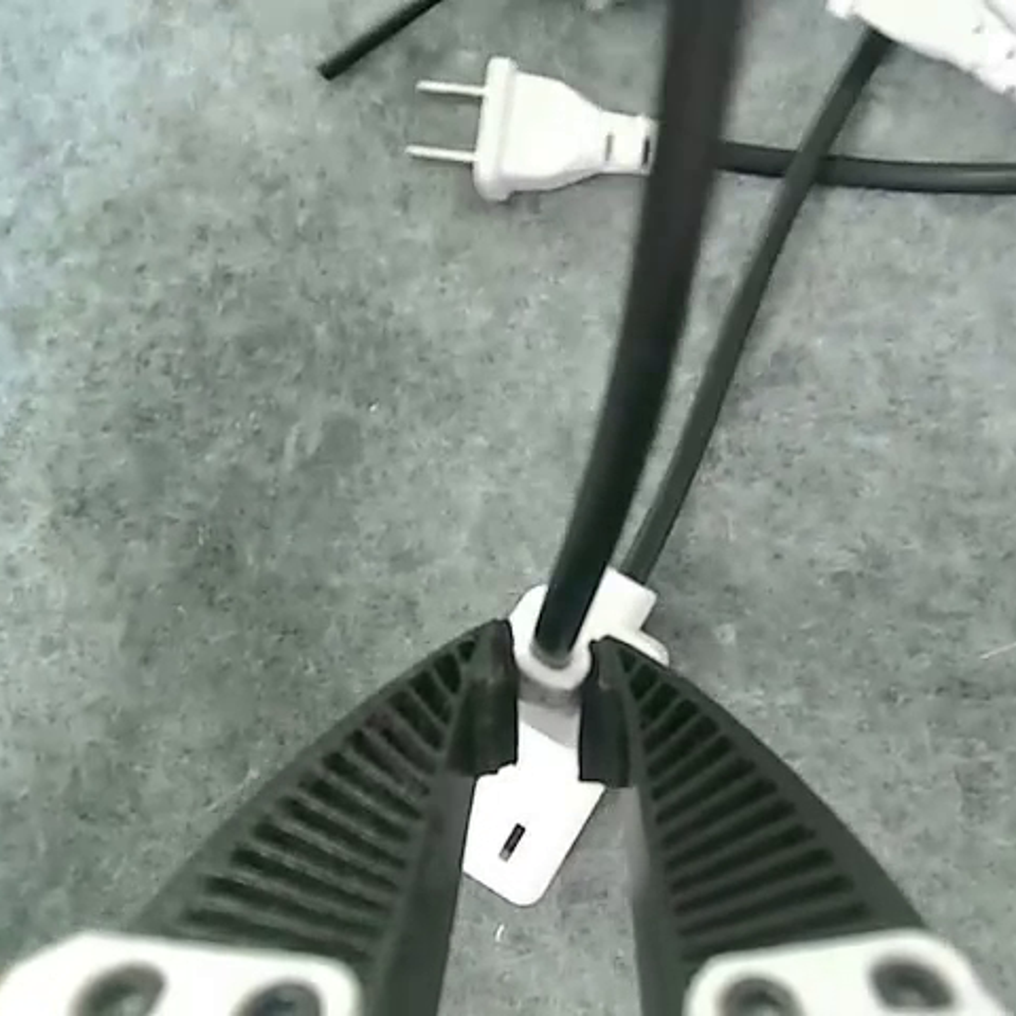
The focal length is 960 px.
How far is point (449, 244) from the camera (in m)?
0.183
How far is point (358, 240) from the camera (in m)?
0.186
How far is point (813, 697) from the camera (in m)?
0.178
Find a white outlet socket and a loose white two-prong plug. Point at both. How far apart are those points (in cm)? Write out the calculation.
White outlet socket: at (532, 828), depth: about 17.3 cm
Loose white two-prong plug: at (538, 132), depth: about 17.2 cm
Difference across the image: about 12.5 cm
Depth difference = 17.3 - 17.2 = 0.1 cm
Straight-line distance = sqrt(difference across the image^2 + depth difference^2) = sqrt(12.5^2 + 0.1^2) = 12.5 cm
